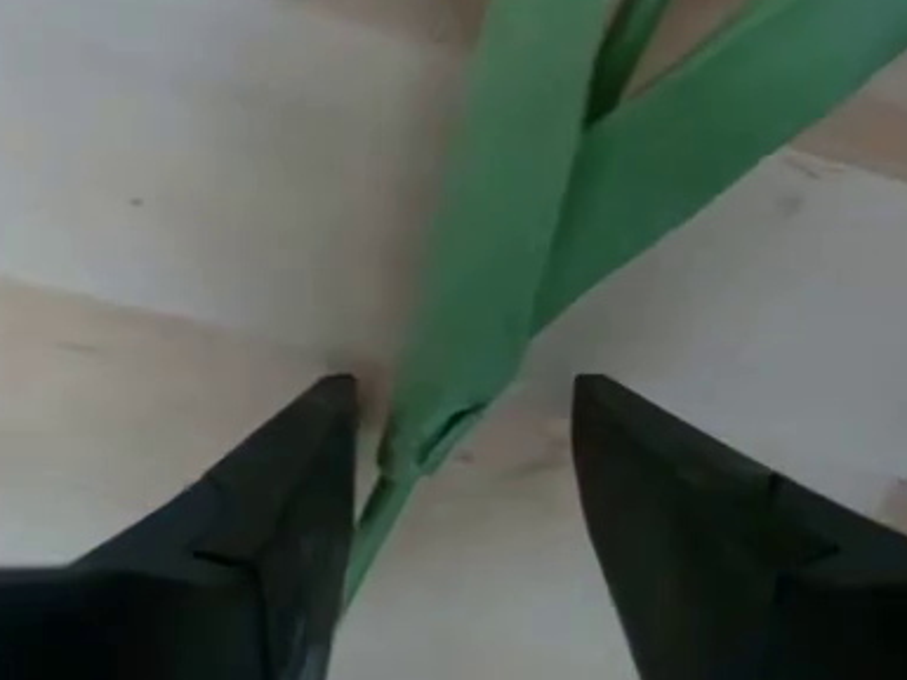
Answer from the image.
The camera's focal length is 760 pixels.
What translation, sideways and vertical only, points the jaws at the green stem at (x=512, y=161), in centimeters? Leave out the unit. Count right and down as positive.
(+0.3, -3.7)
